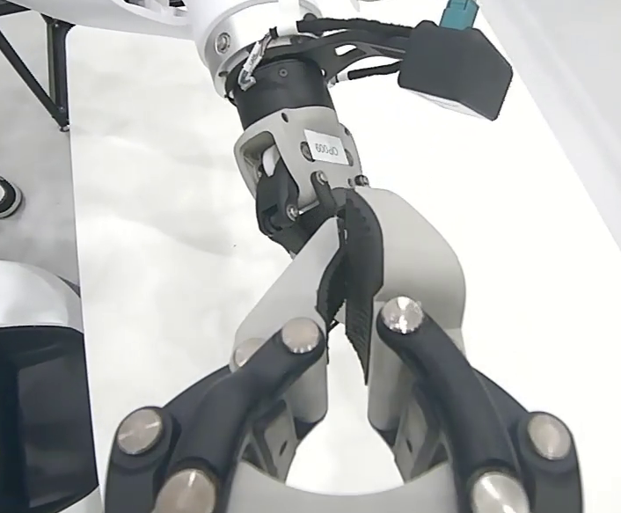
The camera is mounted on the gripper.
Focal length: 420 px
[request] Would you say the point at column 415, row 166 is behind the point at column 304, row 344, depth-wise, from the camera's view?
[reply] Yes
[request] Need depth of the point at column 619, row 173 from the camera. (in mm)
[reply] Around 1086mm.
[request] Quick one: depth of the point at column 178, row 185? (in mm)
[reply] The camera is 484mm from the point at column 178, row 185.
